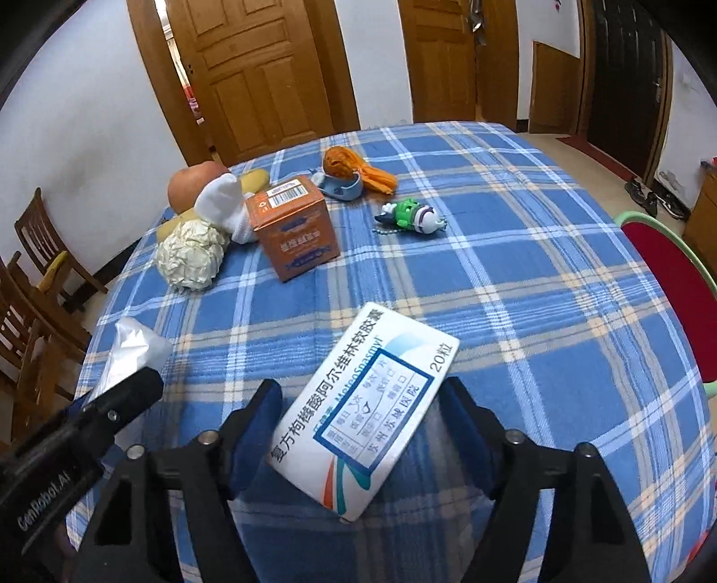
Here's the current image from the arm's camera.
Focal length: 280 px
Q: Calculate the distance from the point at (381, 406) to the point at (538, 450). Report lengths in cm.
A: 6.1 centimeters.
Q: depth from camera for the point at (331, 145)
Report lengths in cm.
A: 31.3 centimeters.
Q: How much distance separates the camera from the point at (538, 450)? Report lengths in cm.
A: 6.3 centimeters.
